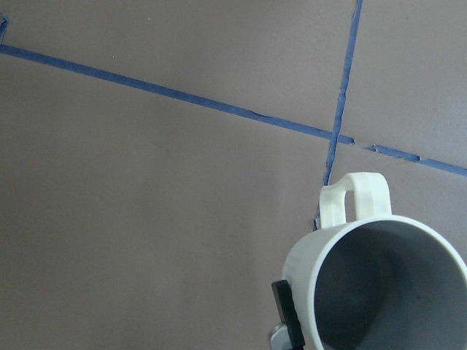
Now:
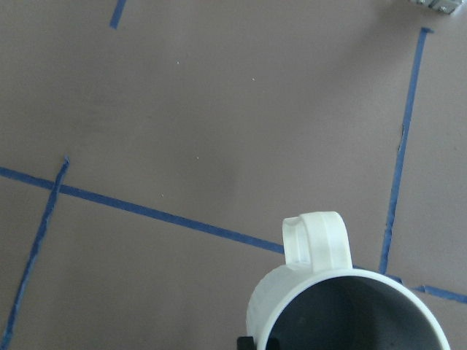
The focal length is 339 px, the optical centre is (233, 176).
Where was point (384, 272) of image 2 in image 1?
[339, 133]
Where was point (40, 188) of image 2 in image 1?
out of view
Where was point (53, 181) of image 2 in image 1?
out of view
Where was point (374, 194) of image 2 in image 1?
[329, 59]
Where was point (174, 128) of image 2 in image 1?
out of view
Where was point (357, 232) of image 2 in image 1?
[313, 95]
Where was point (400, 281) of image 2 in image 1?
[353, 141]
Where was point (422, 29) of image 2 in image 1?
out of view
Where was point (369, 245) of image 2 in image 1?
[324, 107]
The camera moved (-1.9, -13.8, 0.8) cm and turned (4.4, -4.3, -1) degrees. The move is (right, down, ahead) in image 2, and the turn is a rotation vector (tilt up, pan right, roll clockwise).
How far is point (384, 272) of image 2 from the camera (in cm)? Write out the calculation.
Same point in image 1: (339, 133)
Lens distortion: small
Corrected for the turn = (339, 133) rotated by (-4.4, 4.3, 1) degrees = (367, 161)
Shift in y = 161 - 272 = -111 px
Pixels from centre = 161 - 176 = -15 px
Depth = (focal length * move down - pixels from centre * move ahead) / shift = (339 * (-13.8) - (-15) * 0.8) / (-111) = (-4678.2 - (-12)) / (-111) = -4666.2 / (-111) = 42.0 cm
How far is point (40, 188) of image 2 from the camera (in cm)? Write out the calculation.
Same point in image 1: out of view, so can't triangulate
Depth ≈ 40.0 cm
